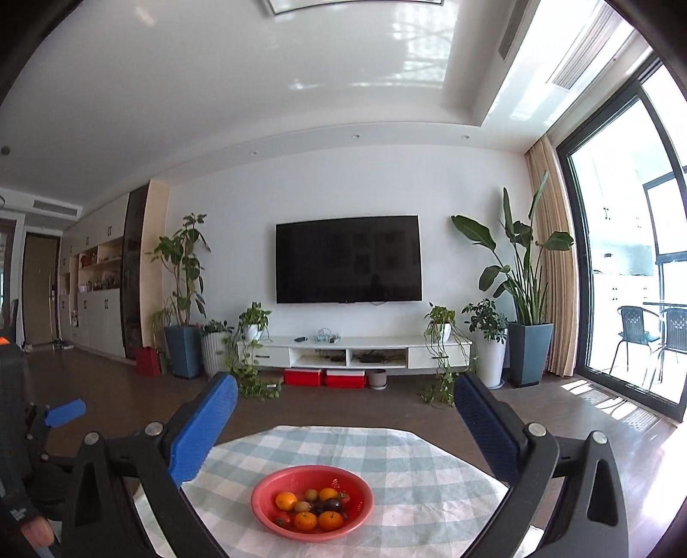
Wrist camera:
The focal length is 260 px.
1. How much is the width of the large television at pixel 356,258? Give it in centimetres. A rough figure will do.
79
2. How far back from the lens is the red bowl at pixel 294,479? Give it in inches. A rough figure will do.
16
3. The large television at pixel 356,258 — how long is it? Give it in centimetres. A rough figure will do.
136
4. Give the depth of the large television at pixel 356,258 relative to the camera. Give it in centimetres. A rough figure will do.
238
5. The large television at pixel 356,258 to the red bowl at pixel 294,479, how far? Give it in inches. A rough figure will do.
83
